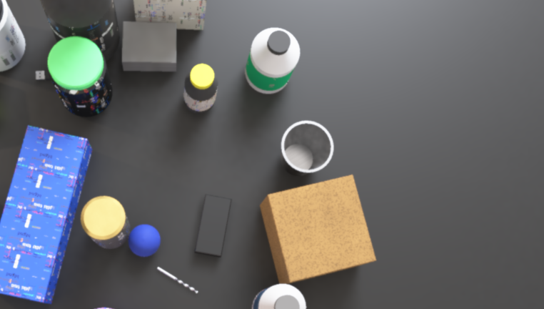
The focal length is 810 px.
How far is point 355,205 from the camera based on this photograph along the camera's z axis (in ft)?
3.467

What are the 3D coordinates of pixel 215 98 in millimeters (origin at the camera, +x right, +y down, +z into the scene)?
(-80, -80, 1165)

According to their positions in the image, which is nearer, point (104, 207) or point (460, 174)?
point (104, 207)

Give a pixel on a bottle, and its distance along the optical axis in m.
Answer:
(271, 60), 1.070 m

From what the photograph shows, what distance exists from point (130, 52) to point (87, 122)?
11.6 cm

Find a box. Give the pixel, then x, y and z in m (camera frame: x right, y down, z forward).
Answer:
[316,229], at (0.057, 0.097, 1.044)

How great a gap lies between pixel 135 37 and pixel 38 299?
1.228 feet

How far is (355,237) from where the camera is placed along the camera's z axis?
3.439ft

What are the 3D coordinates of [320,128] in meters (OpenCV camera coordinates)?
(0.065, -0.035, 1.087)

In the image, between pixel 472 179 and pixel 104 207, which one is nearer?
pixel 104 207

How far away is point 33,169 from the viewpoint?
1044 millimetres

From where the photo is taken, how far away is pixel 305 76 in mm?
1188

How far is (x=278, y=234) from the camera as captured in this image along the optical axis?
1037 mm

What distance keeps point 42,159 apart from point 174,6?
0.268m

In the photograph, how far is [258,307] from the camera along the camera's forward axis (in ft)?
3.392

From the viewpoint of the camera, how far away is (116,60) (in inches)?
45.59

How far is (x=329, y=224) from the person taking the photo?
1047 millimetres

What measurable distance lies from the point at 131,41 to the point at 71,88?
15.2 cm

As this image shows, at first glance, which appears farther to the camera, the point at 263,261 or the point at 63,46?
the point at 263,261
